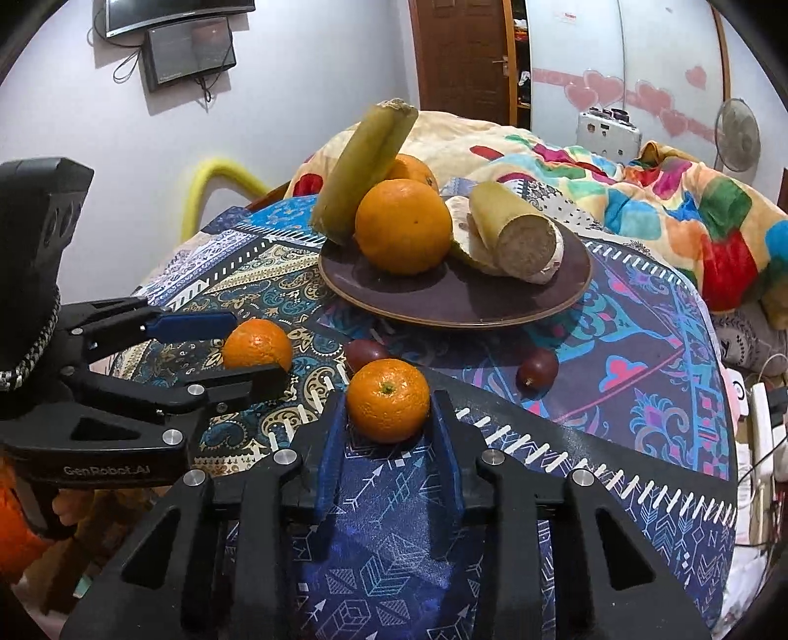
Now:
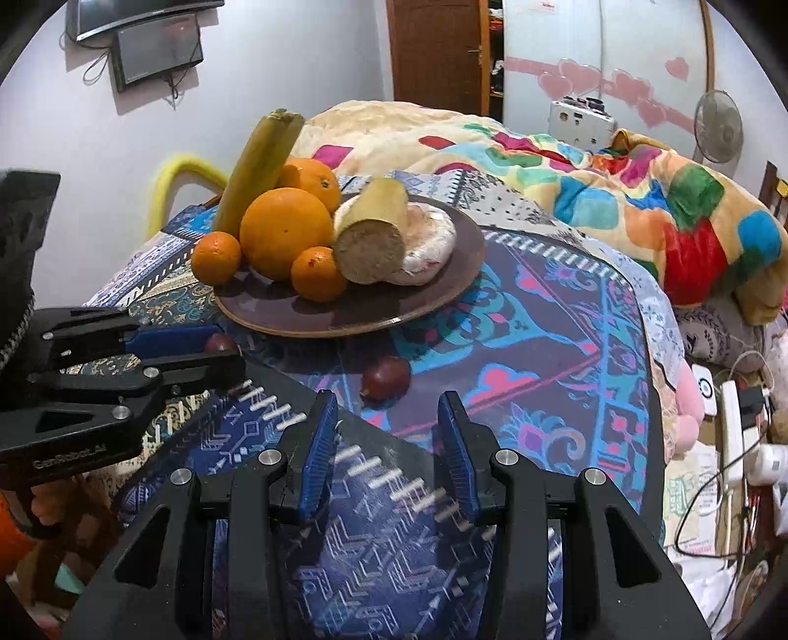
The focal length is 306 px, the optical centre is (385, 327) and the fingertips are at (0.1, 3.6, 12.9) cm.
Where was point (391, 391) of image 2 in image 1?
[549, 380]
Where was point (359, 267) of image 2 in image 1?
[516, 261]
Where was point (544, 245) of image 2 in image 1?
[622, 253]
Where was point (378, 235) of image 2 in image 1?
[535, 231]
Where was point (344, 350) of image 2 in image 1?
[489, 343]
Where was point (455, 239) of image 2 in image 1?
[563, 243]
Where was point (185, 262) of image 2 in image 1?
[259, 256]
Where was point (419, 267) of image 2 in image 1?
[549, 266]
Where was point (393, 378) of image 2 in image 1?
[550, 368]
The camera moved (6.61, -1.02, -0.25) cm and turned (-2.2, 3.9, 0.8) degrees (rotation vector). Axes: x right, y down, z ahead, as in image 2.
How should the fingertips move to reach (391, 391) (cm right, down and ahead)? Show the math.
Match in image 1: (549, 380)
Lens distortion: too large to triangulate
Depth by eye ≈ 13.6 cm
Right of the camera = (x - centre x) * depth / focal length = (391 - 385) * 13.6 / 306 = 0.3 cm
Down from the camera = (y - centre y) * depth / focal length = (391 - 327) * 13.6 / 306 = 2.8 cm
Offset = (right, down, depth) - fingertips = (0.3, 2.8, 13.6) - (0.1, 3.6, 12.9) = (0.2, -0.8, 0.7) cm
Between the fingers? maybe
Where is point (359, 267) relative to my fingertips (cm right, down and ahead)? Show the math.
Match in image 1: (516, 261)
Lens distortion: too large to triangulate
Depth by eye ≈ 14.2 cm
Right of the camera = (x - centre x) * depth / focal length = (359 - 385) * 14.2 / 306 = -1.2 cm
Down from the camera = (y - centre y) * depth / focal length = (267 - 327) * 14.2 / 306 = -2.8 cm
Offset = (right, down, depth) - fingertips = (-1.2, -2.8, 14.2) - (0.1, 3.6, 12.9) = (-1.3, -6.4, 1.3) cm
Between the fingers? no
